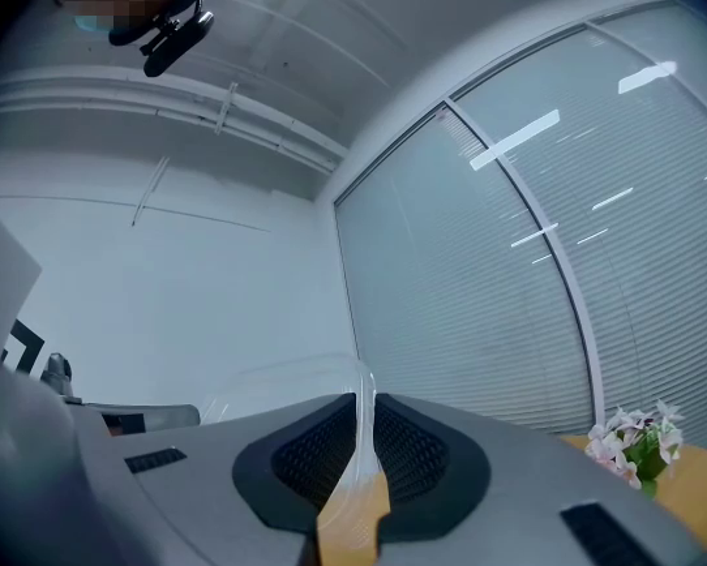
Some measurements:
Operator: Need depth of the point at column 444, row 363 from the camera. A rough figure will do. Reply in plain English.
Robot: The camera is 0.70 meters from the point at column 444, row 363.
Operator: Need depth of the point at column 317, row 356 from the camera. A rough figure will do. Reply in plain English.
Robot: The camera is 1.14 meters from the point at column 317, row 356.
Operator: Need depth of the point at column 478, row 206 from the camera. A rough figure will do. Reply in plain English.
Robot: The camera is 0.68 meters from the point at column 478, row 206.
